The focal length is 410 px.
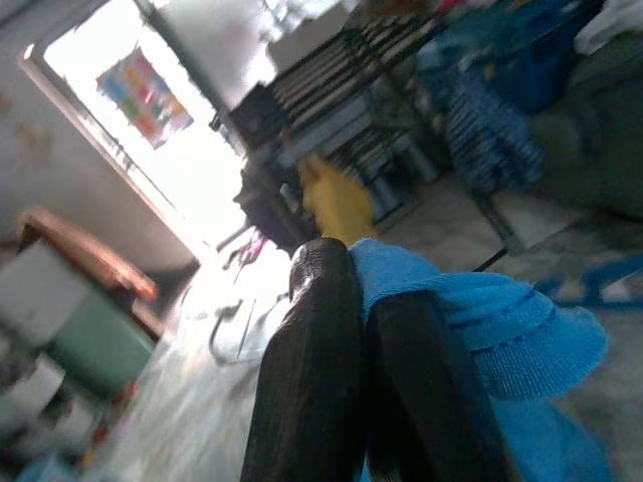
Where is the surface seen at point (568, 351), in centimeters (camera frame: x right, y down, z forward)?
(4.5, 2.1, 7.4)

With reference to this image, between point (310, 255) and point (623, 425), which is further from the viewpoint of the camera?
point (623, 425)

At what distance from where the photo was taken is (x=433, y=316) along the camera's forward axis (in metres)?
0.067

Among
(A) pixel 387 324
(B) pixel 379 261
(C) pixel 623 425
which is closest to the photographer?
(A) pixel 387 324

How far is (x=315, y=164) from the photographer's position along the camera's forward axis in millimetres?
878

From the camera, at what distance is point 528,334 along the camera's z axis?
0.075m

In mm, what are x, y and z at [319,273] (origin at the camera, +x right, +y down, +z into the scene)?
(-1, 6, 77)

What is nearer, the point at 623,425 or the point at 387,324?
the point at 387,324

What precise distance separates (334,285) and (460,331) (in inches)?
0.99

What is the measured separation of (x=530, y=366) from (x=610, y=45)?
1.152 meters

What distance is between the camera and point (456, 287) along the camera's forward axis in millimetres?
77

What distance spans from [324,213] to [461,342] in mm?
796

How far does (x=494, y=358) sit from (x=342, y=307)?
31 mm

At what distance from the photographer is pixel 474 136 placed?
2.595ft

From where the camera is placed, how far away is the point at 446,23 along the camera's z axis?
830 millimetres

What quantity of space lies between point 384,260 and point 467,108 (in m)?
0.799

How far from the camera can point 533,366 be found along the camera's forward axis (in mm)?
74

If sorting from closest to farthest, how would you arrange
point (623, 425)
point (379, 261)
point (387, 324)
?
point (387, 324) → point (379, 261) → point (623, 425)

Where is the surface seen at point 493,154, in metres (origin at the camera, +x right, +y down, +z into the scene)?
(0.330, -0.168, 0.797)

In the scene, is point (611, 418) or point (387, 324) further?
point (611, 418)

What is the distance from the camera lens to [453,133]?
830 millimetres

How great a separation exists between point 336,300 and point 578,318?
0.160 feet

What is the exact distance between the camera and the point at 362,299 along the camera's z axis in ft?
0.244
